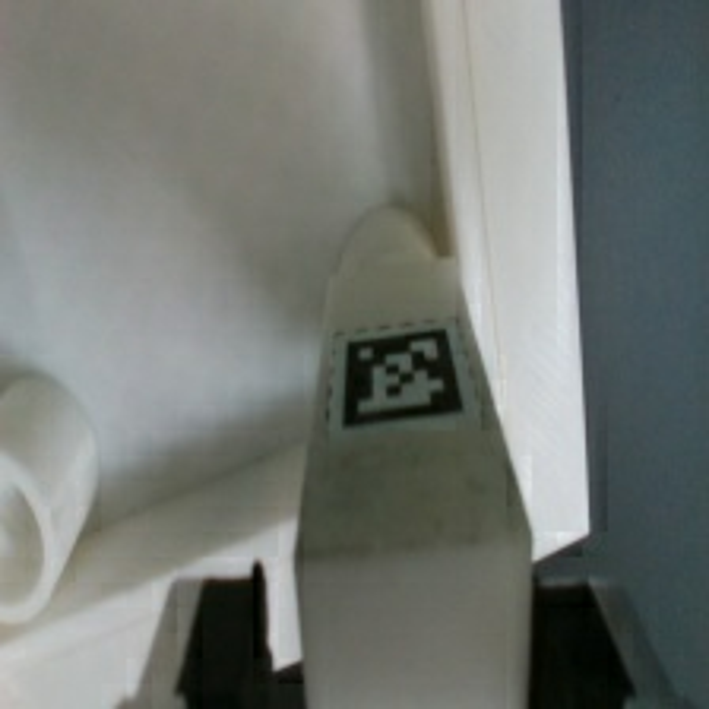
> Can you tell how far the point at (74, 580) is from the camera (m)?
Approximately 0.157 metres.
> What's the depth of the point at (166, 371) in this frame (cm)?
I'd say 15.6 centimetres.
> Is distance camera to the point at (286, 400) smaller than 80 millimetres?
no
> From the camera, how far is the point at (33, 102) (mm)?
Estimated at 137 millimetres.
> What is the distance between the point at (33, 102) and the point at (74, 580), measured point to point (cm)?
8.1 centimetres or so.
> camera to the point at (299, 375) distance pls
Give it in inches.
It's 6.2 inches away.
